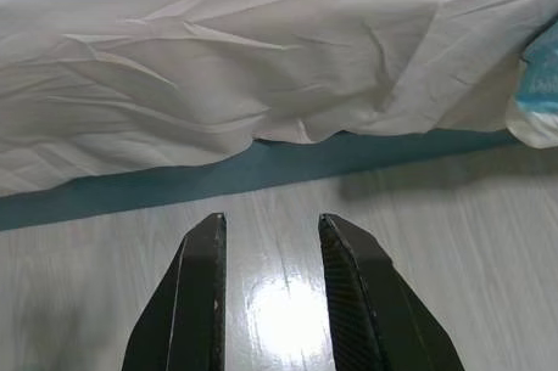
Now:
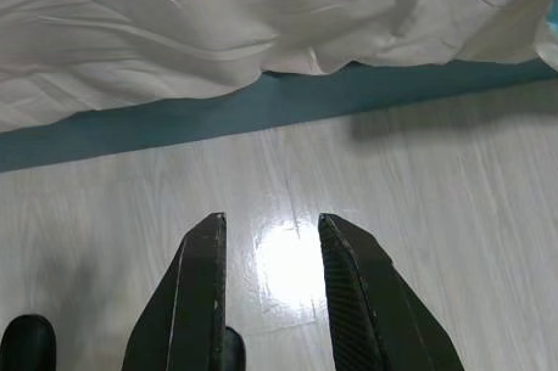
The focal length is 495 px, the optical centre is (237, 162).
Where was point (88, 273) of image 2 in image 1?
[80, 334]
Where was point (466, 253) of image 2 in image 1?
[454, 313]
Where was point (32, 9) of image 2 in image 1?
[39, 90]
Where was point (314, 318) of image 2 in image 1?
out of view
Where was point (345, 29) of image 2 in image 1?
[331, 104]
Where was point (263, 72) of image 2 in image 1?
[254, 140]
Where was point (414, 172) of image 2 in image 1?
[402, 231]
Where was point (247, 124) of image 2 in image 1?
[239, 186]
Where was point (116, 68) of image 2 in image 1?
[115, 139]
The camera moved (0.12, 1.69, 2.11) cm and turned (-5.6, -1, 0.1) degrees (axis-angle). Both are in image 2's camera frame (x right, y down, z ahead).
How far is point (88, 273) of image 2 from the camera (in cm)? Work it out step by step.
Same point in image 1: (80, 334)
Lens distortion: small
Without the rotation = (80, 334) rotated by (5.6, 1, -0.1) degrees = (94, 281)
Shift in y = 281 - 273 = 8 px, too small to triangulate
Depth ≈ 65.5 cm
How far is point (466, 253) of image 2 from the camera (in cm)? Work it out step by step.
Same point in image 1: (454, 313)
Lens distortion: small
Without the rotation = (454, 313) rotated by (5.6, 1, -0.1) degrees = (459, 262)
Shift in y = 262 - 253 = 9 px, too small to triangulate
Depth ≈ 67.9 cm
